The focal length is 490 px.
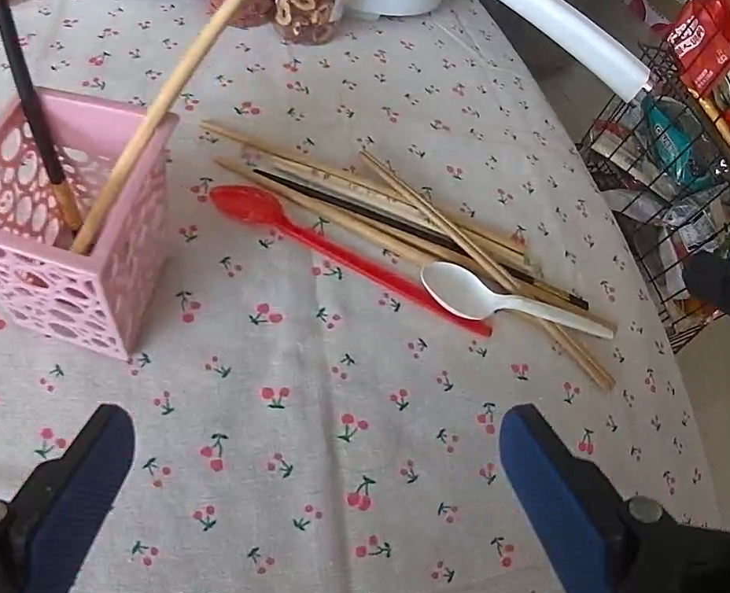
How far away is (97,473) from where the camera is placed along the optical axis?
0.274 feet

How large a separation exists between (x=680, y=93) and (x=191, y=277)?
49.0 cm

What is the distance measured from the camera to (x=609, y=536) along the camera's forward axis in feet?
0.220

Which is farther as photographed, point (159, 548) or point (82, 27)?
point (82, 27)

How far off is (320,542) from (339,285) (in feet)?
0.460

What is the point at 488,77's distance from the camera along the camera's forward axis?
1.397ft

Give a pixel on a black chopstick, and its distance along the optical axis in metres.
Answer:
[10,21], 0.123 metres

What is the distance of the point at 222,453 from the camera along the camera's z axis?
0.213 metres

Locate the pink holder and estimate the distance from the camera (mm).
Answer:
(61, 233), 225 mm

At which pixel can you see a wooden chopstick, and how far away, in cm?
(196, 52), 14.9 cm

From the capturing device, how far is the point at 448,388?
268 mm

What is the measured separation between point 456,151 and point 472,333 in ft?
0.493

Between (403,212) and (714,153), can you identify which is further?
(714,153)

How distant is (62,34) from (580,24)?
432mm

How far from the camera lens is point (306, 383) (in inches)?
9.56

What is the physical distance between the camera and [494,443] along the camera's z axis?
0.260 metres

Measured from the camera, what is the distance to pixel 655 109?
448mm

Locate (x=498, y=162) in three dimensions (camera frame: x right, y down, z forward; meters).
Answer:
(0.109, -0.107, 0.370)

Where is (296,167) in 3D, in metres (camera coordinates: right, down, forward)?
(-0.043, -0.083, 0.299)

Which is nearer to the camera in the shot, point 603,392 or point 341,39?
point 603,392
